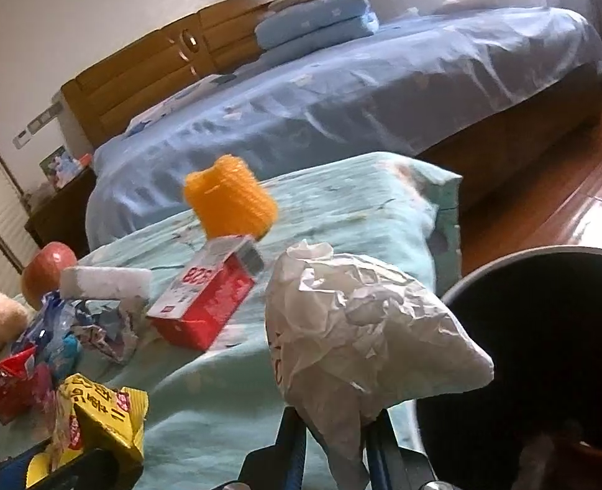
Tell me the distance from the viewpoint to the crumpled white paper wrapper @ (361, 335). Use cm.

Around 9.0 cm.

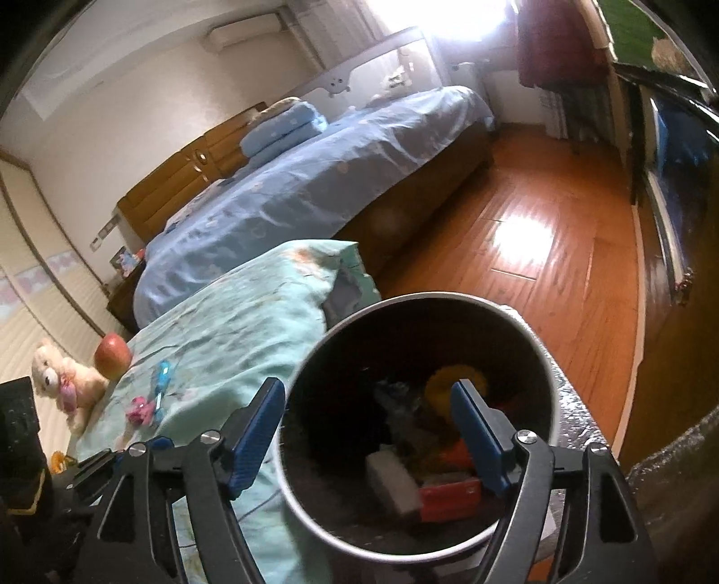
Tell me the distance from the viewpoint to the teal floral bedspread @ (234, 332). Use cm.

Around 27.7 cm.

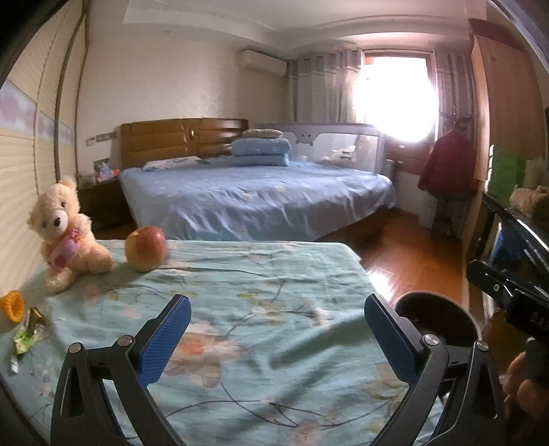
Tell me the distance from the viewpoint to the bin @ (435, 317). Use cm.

Around 33.4 cm.

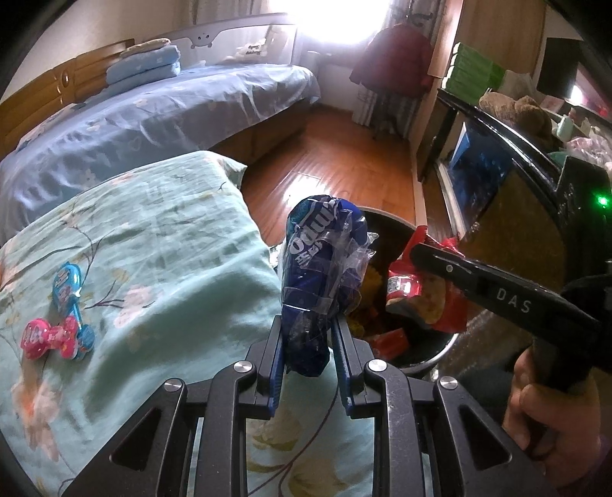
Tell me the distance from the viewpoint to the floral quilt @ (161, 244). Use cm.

Around 18.2 cm.

